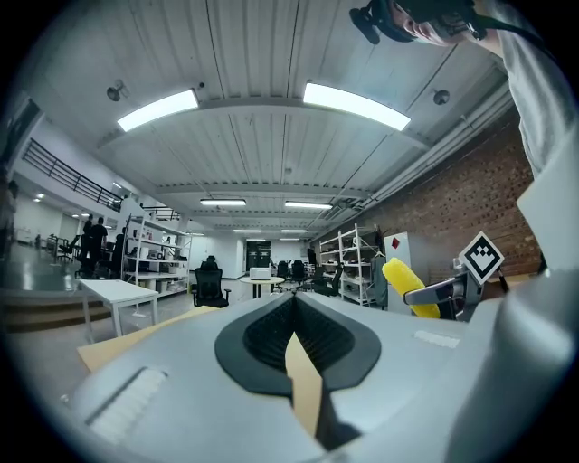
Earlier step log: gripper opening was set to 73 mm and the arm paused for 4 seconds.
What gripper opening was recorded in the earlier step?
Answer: 73 mm
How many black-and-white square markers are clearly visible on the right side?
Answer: One
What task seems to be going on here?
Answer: Someone seems to be handling a yellow object with a hand-held gripper, though the exact task isn't clear.
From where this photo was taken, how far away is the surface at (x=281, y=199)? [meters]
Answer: 3.8 m
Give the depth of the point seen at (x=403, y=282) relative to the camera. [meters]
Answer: 0.2 m
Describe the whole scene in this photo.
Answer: A wide, round-edged view shows a large indoor workspace with a pale ribbed ceiling, bright strip lights and a brick wall on the right. Shelves, tables and office chairs fill the background, and a few people stand on the left. In the foreground are a pale surface with a dark gripper part, a yellow object near a grey device on the right, and someone's arm and partly visible head.
